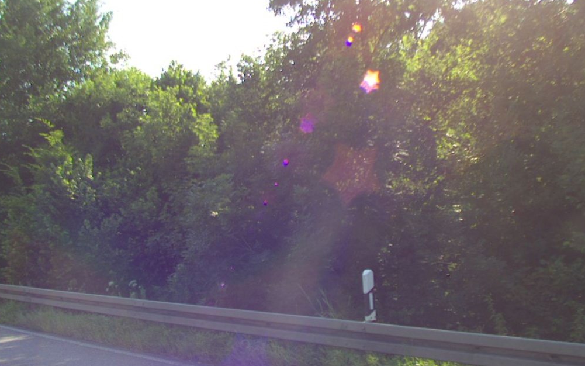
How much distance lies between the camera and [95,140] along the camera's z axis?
59.8ft

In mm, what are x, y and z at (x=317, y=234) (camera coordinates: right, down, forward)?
(381, 772, 9103)

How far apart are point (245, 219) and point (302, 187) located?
1.81 m

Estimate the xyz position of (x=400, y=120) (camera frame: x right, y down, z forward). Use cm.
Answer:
(175, -98, 1000)

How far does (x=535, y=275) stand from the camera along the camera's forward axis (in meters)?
11.5

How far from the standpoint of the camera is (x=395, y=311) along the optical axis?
9.87 metres

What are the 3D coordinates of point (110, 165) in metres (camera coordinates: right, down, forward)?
(-5.98, -0.58, 18.78)

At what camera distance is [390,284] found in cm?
993

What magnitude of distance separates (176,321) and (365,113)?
4.05m

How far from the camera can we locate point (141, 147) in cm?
1738

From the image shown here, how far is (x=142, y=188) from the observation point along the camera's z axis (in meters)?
15.3

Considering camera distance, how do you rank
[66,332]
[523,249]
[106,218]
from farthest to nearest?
[106,218] → [523,249] → [66,332]

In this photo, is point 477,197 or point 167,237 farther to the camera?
point 167,237

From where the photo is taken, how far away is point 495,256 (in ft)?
31.4

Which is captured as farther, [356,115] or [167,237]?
[167,237]

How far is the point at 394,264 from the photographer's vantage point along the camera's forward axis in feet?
32.6

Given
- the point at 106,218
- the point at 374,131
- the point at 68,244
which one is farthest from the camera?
the point at 106,218

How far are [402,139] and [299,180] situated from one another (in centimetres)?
192

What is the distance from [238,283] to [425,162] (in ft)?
17.4

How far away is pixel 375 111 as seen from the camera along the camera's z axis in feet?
28.4

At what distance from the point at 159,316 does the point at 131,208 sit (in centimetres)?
571

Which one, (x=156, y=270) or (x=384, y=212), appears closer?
(x=384, y=212)

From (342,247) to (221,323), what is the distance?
2.78 m
